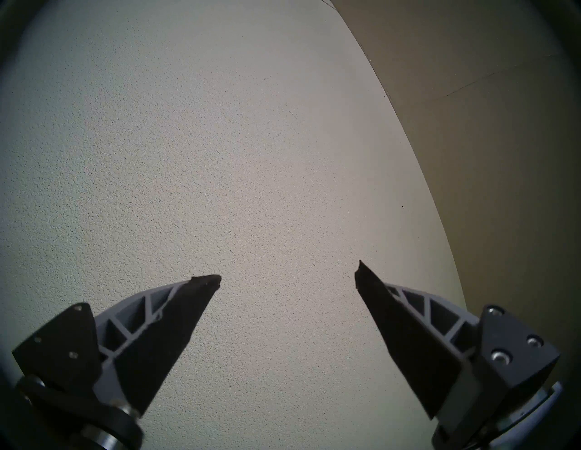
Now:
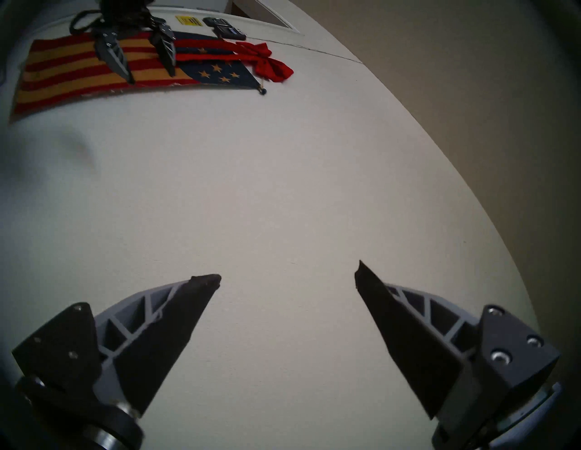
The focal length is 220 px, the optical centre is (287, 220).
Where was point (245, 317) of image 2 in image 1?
[110, 239]
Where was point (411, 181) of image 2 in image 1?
[361, 133]
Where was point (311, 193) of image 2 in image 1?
[239, 108]
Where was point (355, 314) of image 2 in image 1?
[269, 255]
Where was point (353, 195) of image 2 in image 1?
[292, 125]
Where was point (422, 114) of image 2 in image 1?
[386, 75]
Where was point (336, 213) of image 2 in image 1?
[266, 139]
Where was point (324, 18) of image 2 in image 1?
out of view
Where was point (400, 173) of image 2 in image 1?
[350, 122]
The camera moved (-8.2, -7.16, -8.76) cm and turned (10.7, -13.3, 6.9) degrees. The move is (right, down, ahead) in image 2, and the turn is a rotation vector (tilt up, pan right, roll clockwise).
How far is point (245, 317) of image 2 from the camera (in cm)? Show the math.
In image 1: (110, 239)
Lens distortion: too large to triangulate
Estimated depth ≈ 37.5 cm
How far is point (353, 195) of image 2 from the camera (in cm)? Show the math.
In image 1: (292, 125)
Lens distortion: small
Corrected for the turn = (292, 125) rotated by (-10.7, 13.3, -6.9) degrees = (334, 166)
Parallax in y = 166 - 195 = -29 px
Pixels from centre = 166 - 220 = -54 px
Depth = (focal length * move down - pixels from centre * move ahead) / parallax = (220 * (-7.16) - (-54) * (-8.76)) / (-29) = (-1575.2 - 473.04) / (-29) = -2048.24 / (-29) = 70.6 cm
